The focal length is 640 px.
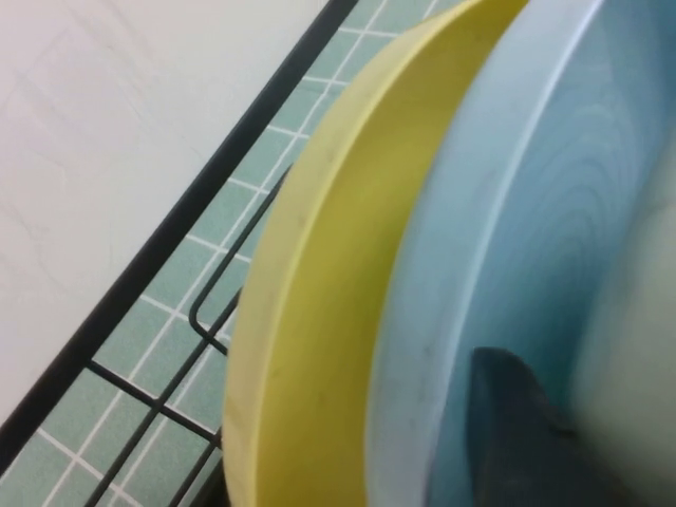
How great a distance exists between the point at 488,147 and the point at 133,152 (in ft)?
1.116

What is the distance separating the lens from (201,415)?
1.170ft

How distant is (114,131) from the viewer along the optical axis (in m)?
0.388

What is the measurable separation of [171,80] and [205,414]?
210 mm

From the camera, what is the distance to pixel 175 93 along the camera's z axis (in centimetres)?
41.5

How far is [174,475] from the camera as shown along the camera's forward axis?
0.339 meters

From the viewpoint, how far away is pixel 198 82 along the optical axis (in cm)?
42.7

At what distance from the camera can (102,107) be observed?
1.239 feet

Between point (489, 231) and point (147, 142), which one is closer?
point (489, 231)

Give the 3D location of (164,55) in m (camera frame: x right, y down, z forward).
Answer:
(-0.104, -0.129, 0.401)

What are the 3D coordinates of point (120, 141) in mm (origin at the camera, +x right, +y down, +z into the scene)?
(-128, -74, 393)

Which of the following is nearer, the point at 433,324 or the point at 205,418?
the point at 433,324

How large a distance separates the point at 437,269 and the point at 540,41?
0.040m

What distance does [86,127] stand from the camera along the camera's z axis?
0.373m

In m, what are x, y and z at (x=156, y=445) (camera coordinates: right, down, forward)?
(-0.096, 0.101, 0.356)

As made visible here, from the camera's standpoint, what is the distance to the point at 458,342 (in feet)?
0.317

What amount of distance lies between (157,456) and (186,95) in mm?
227

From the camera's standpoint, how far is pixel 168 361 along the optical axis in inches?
15.40

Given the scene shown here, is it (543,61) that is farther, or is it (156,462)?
(156,462)

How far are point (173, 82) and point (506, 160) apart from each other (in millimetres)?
354
